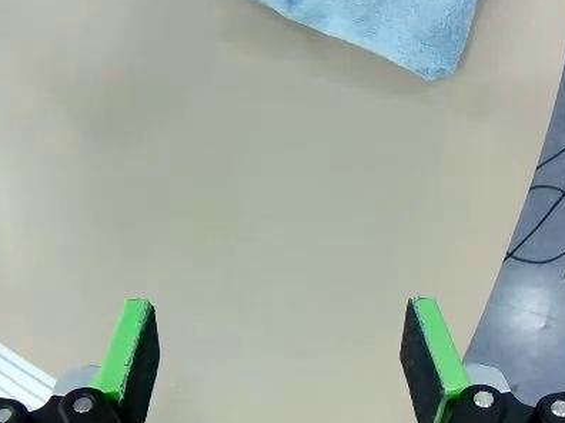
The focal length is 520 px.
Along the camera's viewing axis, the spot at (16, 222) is 18.5 inches out.
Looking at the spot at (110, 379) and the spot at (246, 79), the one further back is the spot at (246, 79).
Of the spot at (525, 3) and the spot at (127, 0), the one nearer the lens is the spot at (525, 3).
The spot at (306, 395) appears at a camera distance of 16.1 inches.
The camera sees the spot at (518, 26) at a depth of 13.2 inches.
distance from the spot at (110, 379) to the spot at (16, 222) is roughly 16.6 inches
